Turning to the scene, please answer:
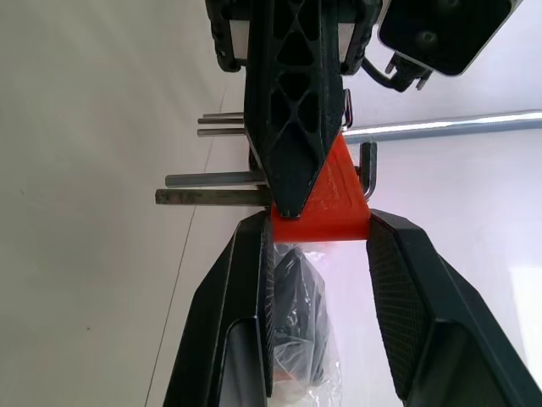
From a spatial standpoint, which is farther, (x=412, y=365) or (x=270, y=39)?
(x=270, y=39)

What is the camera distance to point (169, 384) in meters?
0.053

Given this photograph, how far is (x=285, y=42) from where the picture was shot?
3.41 inches

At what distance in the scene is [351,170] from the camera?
4.05 inches

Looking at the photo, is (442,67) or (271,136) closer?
(271,136)

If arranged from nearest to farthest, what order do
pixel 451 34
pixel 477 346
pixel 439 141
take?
1. pixel 477 346
2. pixel 451 34
3. pixel 439 141

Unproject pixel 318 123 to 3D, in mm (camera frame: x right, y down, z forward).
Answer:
(13, -21, 87)

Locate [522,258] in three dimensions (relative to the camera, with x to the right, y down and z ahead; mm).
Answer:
(535, 115, 693)

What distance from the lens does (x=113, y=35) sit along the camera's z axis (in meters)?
0.248

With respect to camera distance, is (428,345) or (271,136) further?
(271,136)

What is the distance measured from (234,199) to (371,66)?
121 millimetres

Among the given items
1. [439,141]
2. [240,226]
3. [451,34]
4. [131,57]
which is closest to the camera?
[240,226]

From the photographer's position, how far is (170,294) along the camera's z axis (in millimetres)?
294

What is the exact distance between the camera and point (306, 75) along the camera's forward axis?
0.283ft

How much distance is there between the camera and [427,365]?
0.204ft

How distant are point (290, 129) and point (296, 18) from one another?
0.030 meters

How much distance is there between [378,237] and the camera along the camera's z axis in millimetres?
85

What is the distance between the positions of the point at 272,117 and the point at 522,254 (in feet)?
2.690

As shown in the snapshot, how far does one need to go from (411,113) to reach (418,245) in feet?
2.996

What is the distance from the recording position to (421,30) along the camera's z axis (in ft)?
0.440

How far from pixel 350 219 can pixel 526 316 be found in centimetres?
76.8

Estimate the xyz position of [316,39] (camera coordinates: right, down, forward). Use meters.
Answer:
(0.013, -0.043, 0.086)

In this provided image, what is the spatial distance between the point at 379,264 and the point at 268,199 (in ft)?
0.123
